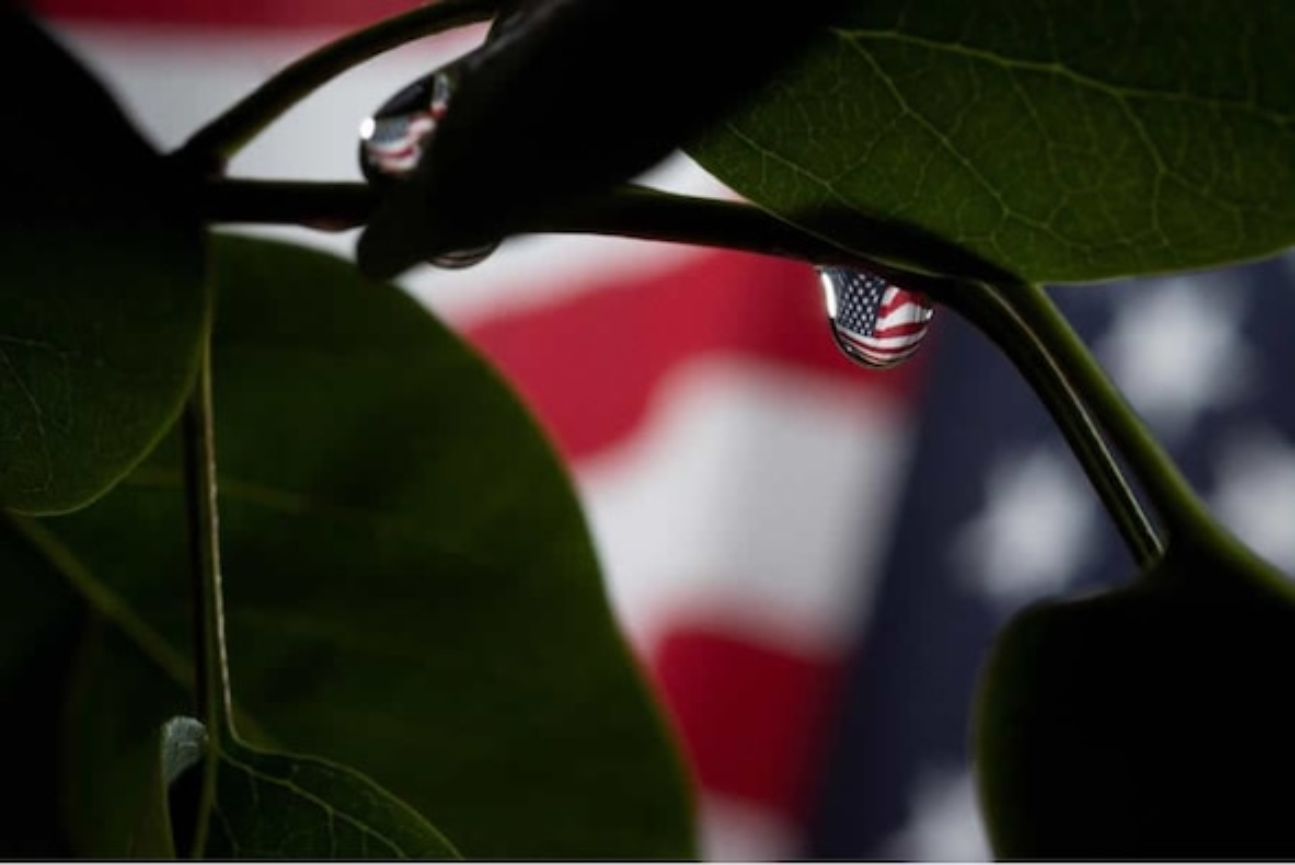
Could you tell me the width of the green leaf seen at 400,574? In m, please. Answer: 0.026 m.
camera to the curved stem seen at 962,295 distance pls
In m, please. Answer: 0.088 m.
